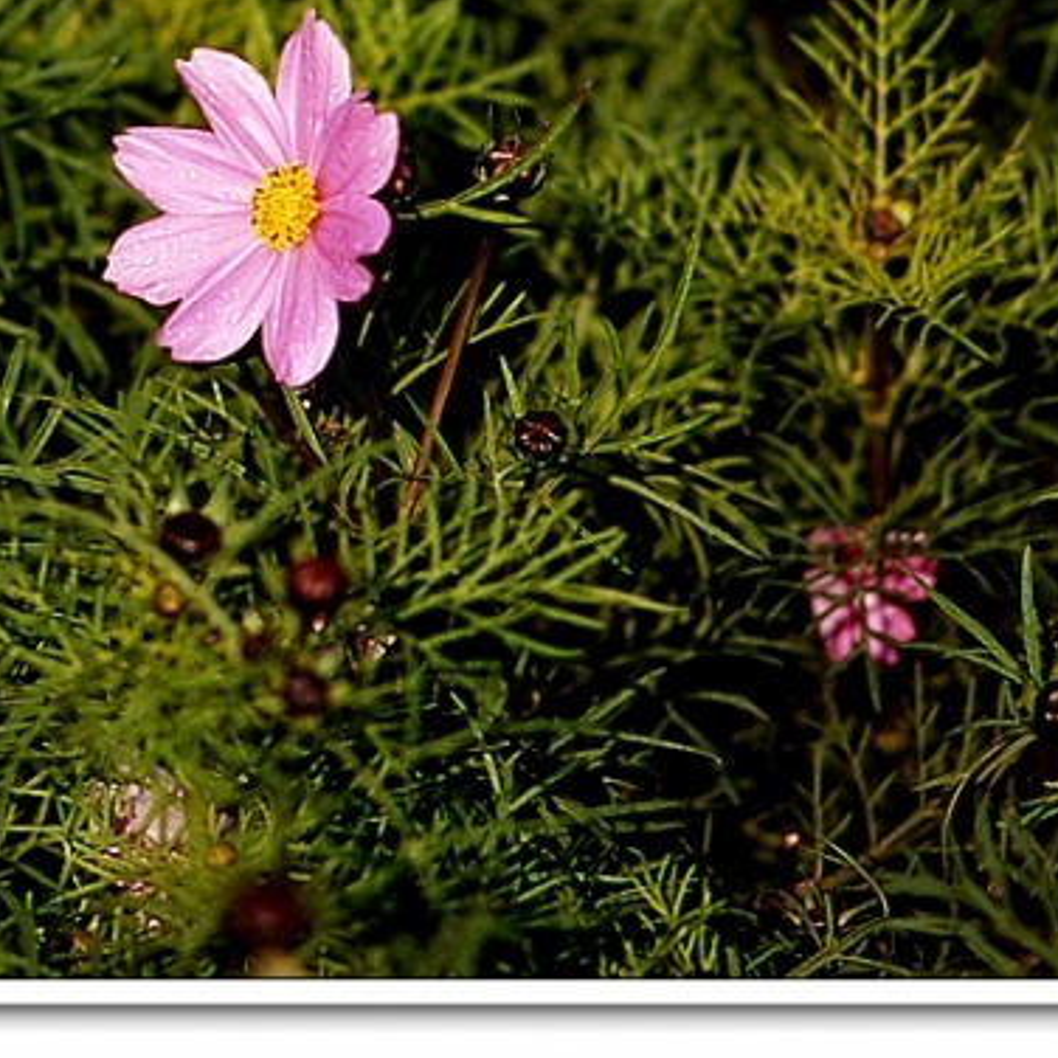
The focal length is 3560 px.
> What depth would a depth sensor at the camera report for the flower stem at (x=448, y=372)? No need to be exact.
In this image, the depth of the flower stem at (x=448, y=372) is roughly 722 millimeters.
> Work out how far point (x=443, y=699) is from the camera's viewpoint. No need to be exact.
Measured from the camera, point (x=443, y=699) is 751 millimeters away.
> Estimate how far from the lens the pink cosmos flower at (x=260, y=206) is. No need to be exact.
The estimated depth of the pink cosmos flower at (x=260, y=206) from the camera is 728 millimeters.
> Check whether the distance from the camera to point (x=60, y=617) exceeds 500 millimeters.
yes
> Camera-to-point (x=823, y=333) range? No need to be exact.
As far as I can tell, point (x=823, y=333) is 819 millimeters from the camera.
